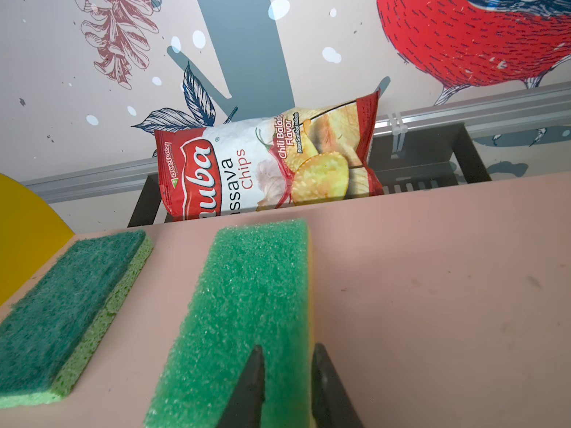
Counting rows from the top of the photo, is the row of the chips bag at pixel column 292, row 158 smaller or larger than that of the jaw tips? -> The row number is smaller for the chips bag at pixel column 292, row 158.
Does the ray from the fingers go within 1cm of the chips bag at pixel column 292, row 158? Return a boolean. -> false
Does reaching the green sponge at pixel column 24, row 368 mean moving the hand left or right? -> Easy: left.
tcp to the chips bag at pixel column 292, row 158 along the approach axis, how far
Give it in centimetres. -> About 19.2cm.
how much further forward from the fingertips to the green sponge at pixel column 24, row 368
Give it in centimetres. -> About 2.2cm, forward only.
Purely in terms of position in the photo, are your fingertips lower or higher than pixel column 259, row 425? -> In the photo, the fingertips appear higher than pixel column 259, row 425.
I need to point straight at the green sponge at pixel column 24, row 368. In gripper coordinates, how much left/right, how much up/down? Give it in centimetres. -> Go 14.0cm to the left and 4.0cm down.
